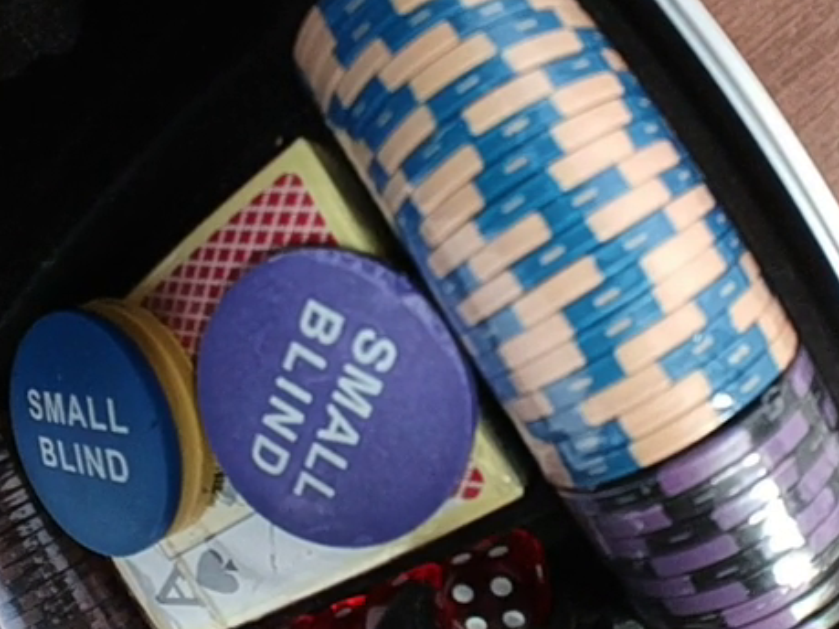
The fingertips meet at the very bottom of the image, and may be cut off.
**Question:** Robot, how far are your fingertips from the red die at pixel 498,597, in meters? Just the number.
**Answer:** 0.004

